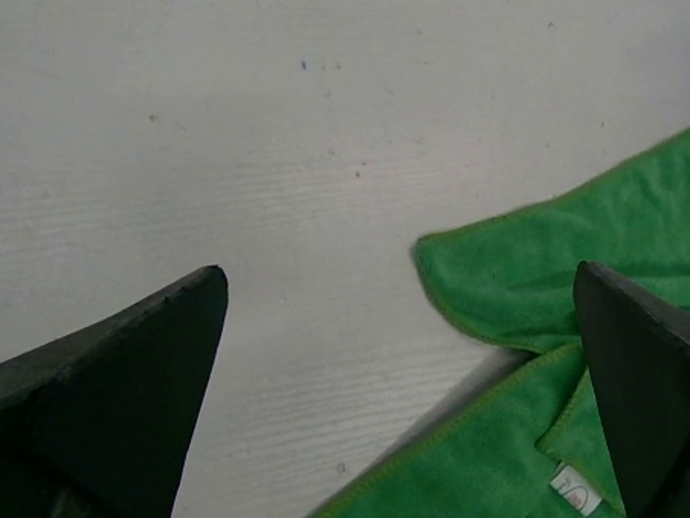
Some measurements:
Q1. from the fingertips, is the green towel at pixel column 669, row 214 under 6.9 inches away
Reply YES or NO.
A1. NO

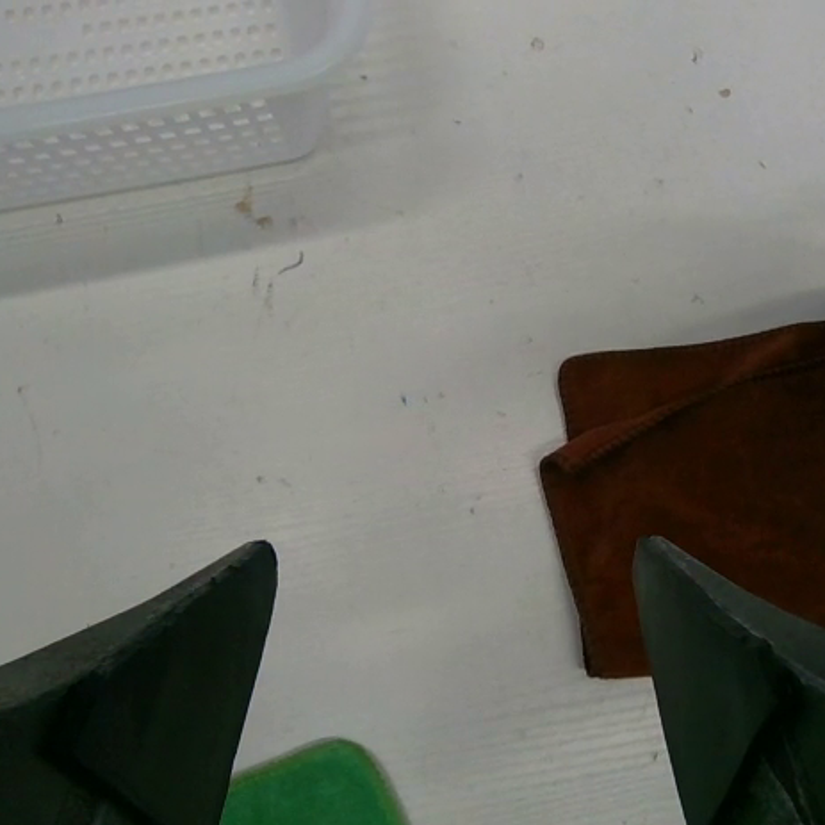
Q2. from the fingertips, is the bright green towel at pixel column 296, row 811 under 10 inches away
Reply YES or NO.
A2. YES

